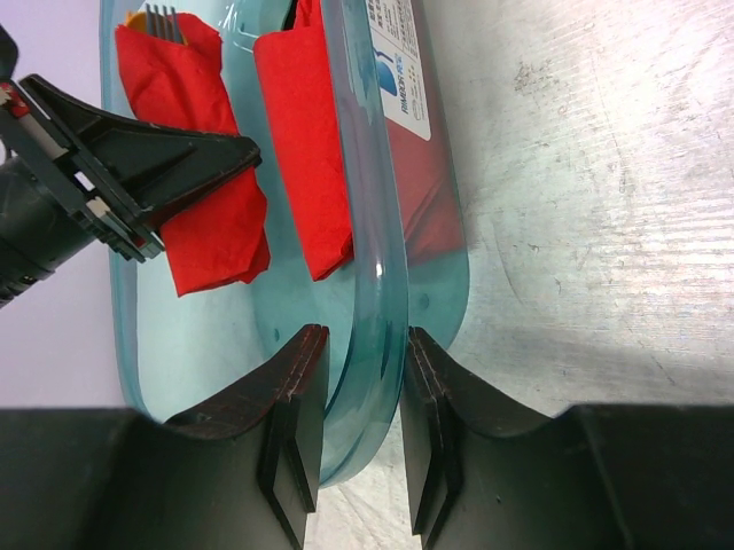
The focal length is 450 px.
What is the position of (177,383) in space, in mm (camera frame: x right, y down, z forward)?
(-181, 106, 433)

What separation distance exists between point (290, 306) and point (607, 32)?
0.219 meters

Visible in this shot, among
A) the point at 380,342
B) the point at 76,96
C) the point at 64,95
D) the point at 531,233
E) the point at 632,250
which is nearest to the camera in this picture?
the point at 380,342

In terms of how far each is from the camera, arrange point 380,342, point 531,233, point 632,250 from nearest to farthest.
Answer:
point 380,342 < point 632,250 < point 531,233

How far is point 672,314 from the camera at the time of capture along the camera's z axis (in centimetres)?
14.2

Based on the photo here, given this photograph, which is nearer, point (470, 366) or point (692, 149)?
point (692, 149)

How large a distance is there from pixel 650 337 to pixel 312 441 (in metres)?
0.118

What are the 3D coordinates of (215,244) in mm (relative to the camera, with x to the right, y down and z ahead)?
(-82, -16, 248)

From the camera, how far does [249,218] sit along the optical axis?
0.859 feet

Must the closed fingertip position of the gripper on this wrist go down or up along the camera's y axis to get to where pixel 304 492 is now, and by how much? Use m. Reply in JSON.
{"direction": "down", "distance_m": 0.021}

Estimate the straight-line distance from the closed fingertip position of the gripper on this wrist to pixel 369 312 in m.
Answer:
0.029

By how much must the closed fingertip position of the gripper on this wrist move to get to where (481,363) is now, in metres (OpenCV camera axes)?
(0.053, 0.020, 0.043)

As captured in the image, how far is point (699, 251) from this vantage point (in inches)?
5.42

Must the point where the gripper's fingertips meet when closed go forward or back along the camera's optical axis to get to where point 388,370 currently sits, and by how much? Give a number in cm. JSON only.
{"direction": "back", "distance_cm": 2.4}

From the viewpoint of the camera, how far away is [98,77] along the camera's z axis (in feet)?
1.756

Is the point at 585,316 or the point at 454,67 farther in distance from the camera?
the point at 454,67

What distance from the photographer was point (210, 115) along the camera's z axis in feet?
0.868

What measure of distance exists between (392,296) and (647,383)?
0.094 meters

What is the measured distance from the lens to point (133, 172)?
0.779 ft

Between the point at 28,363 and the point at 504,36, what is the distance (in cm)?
54.4

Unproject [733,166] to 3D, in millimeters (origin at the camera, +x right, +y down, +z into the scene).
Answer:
(109, -32, 132)

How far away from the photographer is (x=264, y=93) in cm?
27.2

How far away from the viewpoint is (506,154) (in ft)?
0.607

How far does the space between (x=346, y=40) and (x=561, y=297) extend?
11.7 cm

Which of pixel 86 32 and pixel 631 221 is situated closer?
pixel 631 221

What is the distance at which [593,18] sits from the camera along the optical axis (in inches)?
6.33

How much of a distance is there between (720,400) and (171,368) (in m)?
0.433
